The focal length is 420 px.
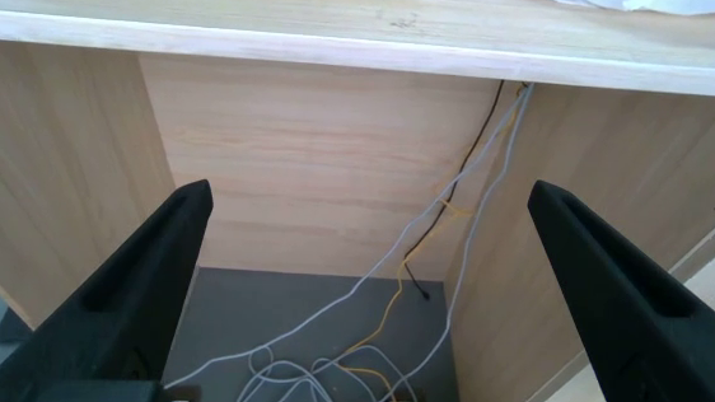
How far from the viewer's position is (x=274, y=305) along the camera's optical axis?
1.131 m

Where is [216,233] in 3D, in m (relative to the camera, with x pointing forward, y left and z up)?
(1.102, 0.372, -0.087)

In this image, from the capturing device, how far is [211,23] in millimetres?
288

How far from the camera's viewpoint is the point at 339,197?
1013 mm

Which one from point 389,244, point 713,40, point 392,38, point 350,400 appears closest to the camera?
point 392,38

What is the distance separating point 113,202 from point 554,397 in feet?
2.580

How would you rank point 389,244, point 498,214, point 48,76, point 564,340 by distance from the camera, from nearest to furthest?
point 48,76
point 564,340
point 498,214
point 389,244

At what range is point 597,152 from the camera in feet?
1.961

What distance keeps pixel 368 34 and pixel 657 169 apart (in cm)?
39.6

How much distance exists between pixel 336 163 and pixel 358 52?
0.647 meters

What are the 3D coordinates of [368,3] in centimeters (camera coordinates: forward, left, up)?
(31.9, -0.7, 14.6)

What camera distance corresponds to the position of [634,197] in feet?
1.724

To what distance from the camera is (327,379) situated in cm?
103.0

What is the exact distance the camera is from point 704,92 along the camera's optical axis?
32.0 centimetres

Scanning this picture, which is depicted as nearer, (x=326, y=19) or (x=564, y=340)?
(x=326, y=19)

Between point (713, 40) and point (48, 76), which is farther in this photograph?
point (48, 76)

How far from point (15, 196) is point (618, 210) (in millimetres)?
740

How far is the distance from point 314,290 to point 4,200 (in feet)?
2.605

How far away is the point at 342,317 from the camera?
1131mm

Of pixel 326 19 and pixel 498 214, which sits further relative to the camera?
pixel 498 214

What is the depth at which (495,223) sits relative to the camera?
2.962ft

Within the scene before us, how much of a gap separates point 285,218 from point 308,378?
396 millimetres

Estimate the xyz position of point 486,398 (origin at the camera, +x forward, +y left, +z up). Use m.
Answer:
(0.897, -0.270, -0.418)
